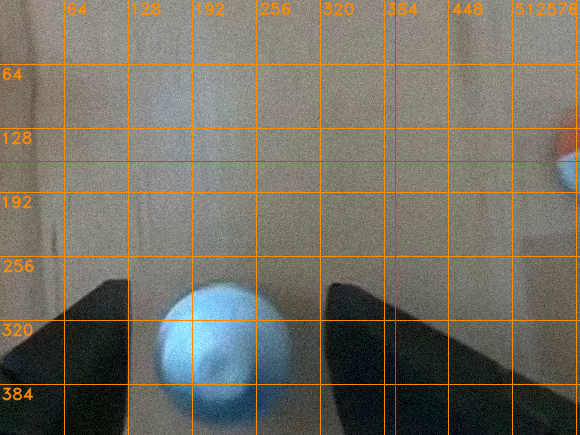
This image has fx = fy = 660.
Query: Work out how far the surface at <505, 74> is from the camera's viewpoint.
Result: approx. 13 centimetres
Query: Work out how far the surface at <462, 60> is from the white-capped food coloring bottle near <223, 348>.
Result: approx. 8 centimetres
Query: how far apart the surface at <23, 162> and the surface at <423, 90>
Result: approx. 7 centimetres
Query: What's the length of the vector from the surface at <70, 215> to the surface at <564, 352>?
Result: approx. 9 centimetres
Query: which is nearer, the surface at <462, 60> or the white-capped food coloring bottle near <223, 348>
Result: the white-capped food coloring bottle near <223, 348>
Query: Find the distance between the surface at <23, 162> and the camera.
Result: approx. 12 centimetres
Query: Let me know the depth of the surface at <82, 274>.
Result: approx. 12 centimetres
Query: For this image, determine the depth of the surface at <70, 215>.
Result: approx. 12 centimetres
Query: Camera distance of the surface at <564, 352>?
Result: approx. 12 centimetres
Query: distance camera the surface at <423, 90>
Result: approx. 12 centimetres
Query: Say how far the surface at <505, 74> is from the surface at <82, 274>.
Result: approx. 8 centimetres
